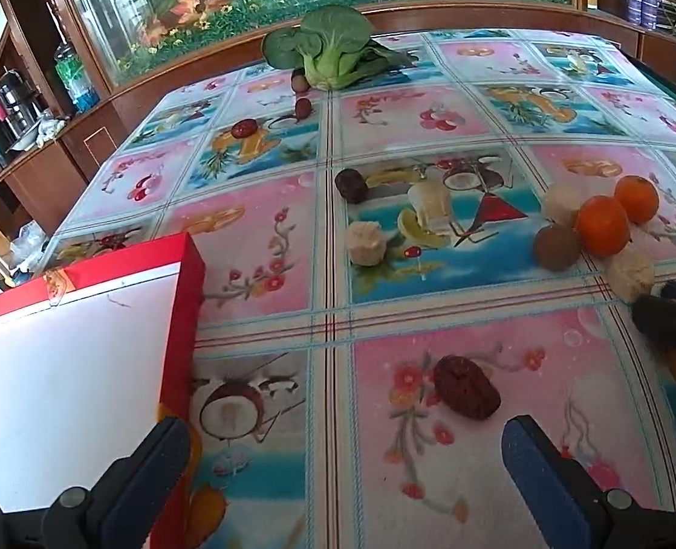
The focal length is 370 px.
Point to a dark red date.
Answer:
[464, 396]

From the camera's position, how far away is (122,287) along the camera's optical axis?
0.224m

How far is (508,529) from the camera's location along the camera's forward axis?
0.100 metres

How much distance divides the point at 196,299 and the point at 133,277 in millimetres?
63

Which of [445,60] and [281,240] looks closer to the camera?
[281,240]

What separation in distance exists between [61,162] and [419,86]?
1369mm

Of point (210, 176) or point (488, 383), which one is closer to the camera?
point (488, 383)

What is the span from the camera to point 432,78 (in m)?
0.375

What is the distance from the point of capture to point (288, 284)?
20.3cm

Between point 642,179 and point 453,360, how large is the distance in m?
0.178

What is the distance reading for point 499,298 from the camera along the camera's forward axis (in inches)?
6.64

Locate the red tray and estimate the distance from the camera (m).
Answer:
(179, 303), 0.176 m

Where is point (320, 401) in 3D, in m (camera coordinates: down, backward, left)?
(0.054, -0.153, 0.008)

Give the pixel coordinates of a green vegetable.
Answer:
(331, 46)

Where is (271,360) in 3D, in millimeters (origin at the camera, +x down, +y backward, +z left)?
(41, -172, 32)

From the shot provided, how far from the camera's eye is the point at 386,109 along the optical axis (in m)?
0.331

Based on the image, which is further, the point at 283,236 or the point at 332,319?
the point at 283,236

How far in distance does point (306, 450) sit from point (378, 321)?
0.225ft

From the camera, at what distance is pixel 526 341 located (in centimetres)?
15.0

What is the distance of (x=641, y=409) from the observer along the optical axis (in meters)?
0.113
